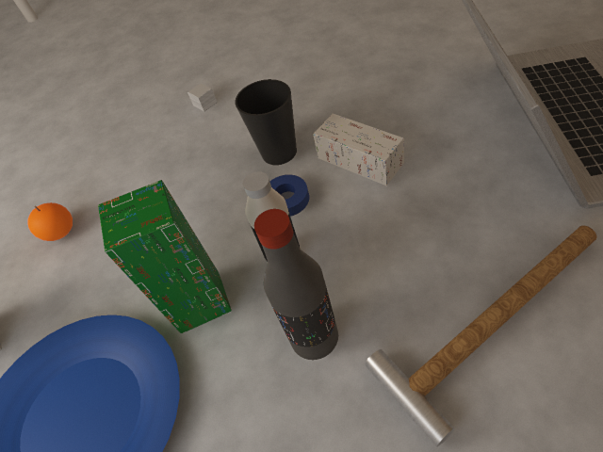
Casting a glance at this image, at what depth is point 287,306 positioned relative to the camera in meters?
0.437

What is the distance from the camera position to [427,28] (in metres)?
0.923

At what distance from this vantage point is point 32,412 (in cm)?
56.5

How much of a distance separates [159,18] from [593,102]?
97.2 centimetres

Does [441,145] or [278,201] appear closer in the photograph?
[278,201]

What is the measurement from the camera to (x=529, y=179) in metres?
0.648

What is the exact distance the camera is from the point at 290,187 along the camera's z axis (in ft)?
2.318

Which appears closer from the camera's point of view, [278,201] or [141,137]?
[278,201]

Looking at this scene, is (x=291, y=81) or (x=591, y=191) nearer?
(x=591, y=191)

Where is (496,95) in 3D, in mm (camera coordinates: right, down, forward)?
(334, -224, 767)

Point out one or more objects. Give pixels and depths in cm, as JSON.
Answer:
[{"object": "box", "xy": [163, 256], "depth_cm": 48.3}, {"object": "cube", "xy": [203, 97], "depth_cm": 85.8}, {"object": "bottle", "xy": [296, 288], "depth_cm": 42.5}]

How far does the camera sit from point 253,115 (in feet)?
2.170

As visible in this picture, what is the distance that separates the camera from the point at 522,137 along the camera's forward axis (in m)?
0.698

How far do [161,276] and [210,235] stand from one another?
19.0 cm

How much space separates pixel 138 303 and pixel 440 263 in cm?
41.1

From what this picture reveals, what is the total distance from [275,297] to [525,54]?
0.678 metres

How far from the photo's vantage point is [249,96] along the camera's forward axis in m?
0.716

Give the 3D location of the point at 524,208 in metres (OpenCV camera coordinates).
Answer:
(0.310, -0.024, 0.619)
